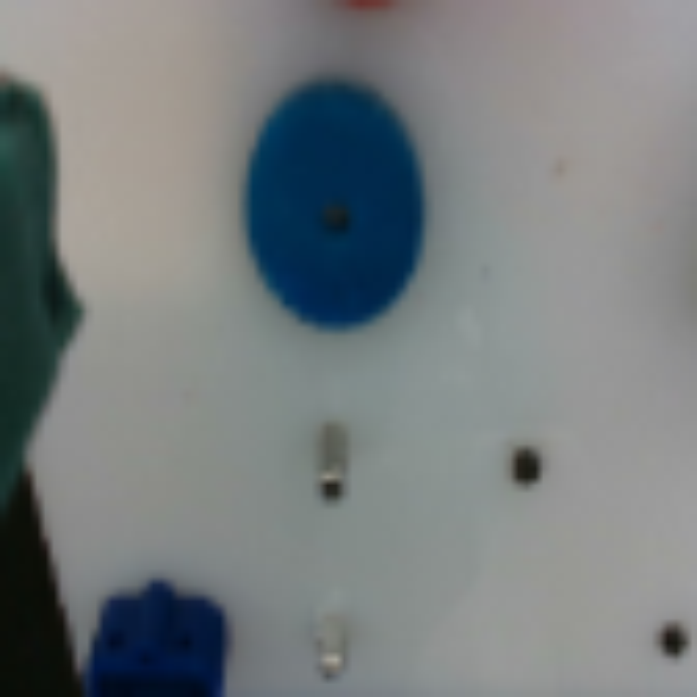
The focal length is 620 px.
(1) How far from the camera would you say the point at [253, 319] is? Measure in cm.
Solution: 28 cm
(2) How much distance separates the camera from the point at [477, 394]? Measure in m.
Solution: 0.27 m
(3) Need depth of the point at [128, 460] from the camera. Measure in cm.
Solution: 31 cm
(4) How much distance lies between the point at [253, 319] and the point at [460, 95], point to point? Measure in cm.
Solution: 13 cm
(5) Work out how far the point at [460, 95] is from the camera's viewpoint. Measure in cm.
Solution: 24 cm
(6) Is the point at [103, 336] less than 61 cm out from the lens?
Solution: yep
